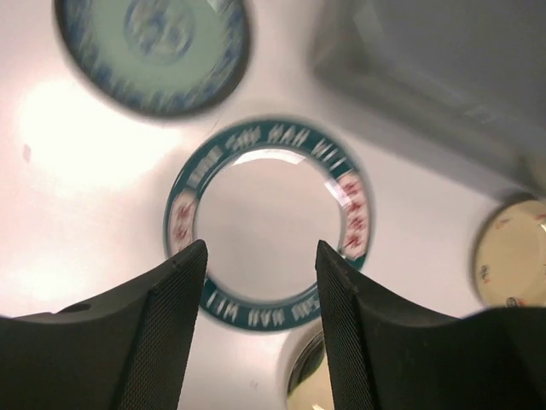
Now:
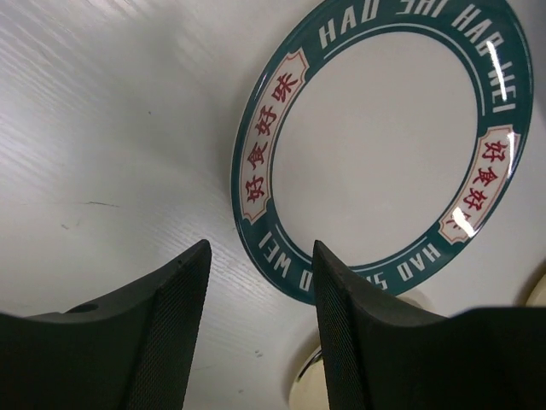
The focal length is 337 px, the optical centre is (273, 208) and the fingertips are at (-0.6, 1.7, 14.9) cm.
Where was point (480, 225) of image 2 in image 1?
[369, 238]
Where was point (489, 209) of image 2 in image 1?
[368, 227]
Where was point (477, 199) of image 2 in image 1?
[356, 225]
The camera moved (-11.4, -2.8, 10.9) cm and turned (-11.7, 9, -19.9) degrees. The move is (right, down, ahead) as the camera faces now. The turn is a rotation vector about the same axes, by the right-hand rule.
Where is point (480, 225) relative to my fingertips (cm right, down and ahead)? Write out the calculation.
Same point in image 1: (369, 238)
Lens distortion: small
Corrected for the turn = (369, 238) rotated by (11.7, -9, 19.9) degrees = (311, 191)
Disparity in x = 311 - 480 = -169 px
Pixels from centre = 311 - 273 = 38 px
Depth = (focal length * move right - pixels from centre * move ahead) / disparity = (337 * (-11.4) - 38 * 10.9) / (-169) = (-3841.8 - 414.2) / (-169) = -4256 / (-169) = 25.2 cm
Right of the camera: about 15.8 cm
Down from the camera: about 1.3 cm
From the fingertips = (right, down, depth) - fingertips = (15.8, 1.3, 25.2) - (-0.6, 1.7, 14.9) = (16.4, -0.4, 10.3) cm
Between the fingers? no
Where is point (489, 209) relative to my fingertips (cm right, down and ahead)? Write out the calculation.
Same point in image 1: (368, 227)
Lens distortion: small
Corrected for the turn = (368, 227) rotated by (11.7, -9, 19.9) degrees = (314, 181)
Disparity in x = 314 - 489 = -175 px
Pixels from centre = 314 - 273 = 41 px
Depth = (focal length * move right - pixels from centre * move ahead) / disparity = (337 * (-11.4) - 41 * 10.9) / (-175) = (-3841.8 - 446.9) / (-175) = -4288.7 / (-175) = 24.5 cm
Right of the camera: about 16.0 cm
Down from the camera: about 0.1 cm
From the fingertips = (right, down, depth) - fingertips = (16.0, 0.1, 24.5) - (-0.6, 1.7, 14.9) = (16.6, -1.6, 9.6) cm
Between the fingers? no
